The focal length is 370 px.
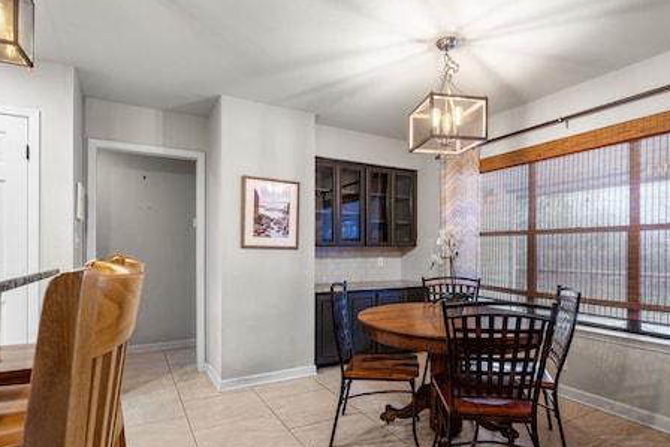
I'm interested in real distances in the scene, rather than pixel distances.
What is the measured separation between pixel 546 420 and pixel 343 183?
2.93 meters

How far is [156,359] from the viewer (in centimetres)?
409

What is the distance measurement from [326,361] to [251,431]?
4.70 ft

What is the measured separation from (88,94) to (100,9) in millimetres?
1438

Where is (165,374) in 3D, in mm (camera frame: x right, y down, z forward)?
(-1688, 1522, 3596)

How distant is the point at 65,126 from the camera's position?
2.85 metres

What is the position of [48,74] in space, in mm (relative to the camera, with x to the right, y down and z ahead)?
(-2081, -1068, 2847)

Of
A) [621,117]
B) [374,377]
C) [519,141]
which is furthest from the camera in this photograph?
[519,141]

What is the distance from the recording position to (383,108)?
148 inches

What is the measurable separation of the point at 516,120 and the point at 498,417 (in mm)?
2930

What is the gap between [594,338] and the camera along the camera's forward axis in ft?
9.29

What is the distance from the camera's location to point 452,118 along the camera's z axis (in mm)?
2398

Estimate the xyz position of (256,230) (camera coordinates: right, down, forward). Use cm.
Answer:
(-72, 9, 346)

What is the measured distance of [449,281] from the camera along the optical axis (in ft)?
13.4

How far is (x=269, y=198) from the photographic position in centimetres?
353

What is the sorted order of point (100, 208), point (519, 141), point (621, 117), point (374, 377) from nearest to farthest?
point (374, 377) < point (621, 117) < point (519, 141) < point (100, 208)

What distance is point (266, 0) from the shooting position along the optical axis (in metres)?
2.17

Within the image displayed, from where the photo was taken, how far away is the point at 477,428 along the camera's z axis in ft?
7.39

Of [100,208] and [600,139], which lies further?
[100,208]

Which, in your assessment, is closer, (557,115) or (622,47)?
(622,47)

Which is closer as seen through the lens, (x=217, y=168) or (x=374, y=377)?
(x=374, y=377)

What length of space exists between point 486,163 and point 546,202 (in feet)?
2.59

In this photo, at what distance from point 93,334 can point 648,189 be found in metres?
3.44
